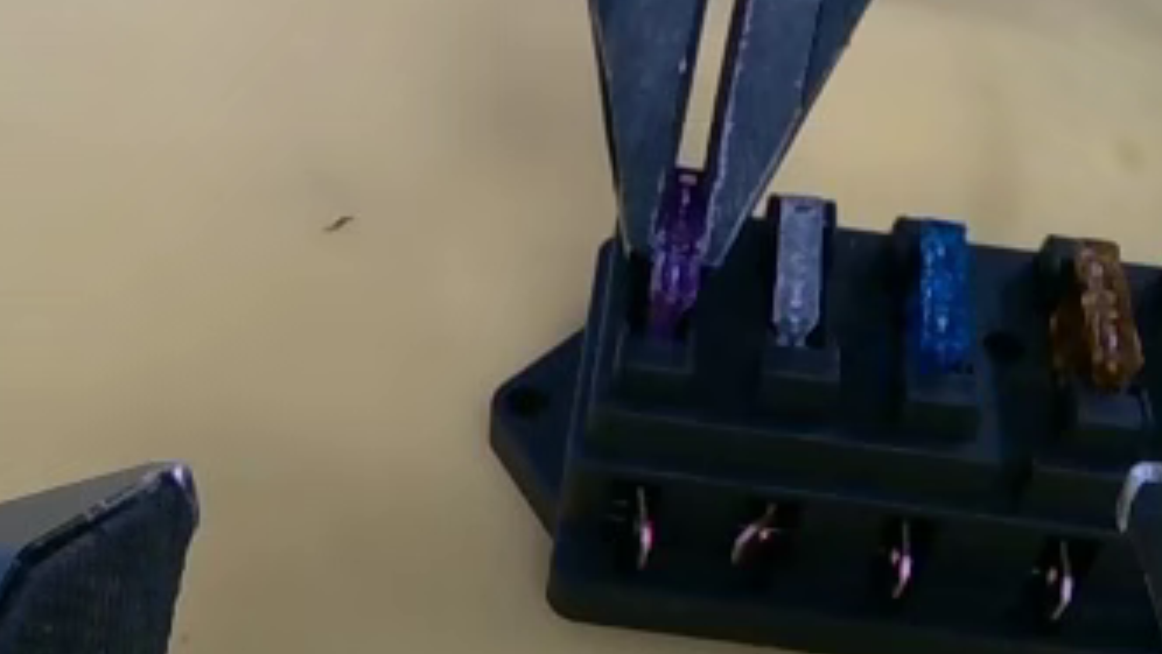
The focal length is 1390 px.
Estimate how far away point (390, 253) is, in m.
0.195
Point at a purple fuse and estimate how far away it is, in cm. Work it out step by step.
Location: (680, 229)
Opposite edges: (670, 338), (686, 167)
Size in the image = sqrt((686 - 670)^2 + (338 - 167)^2) = 172 px
True size ≈ 1.9 cm
Distance = focal length * true size / size in the image = 1390 * 1.9 / 172 = 15.4 cm
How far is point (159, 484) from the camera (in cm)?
9.5
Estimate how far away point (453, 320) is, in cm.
18.8
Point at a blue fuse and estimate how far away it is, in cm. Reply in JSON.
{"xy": [936, 323], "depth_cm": 15.1}
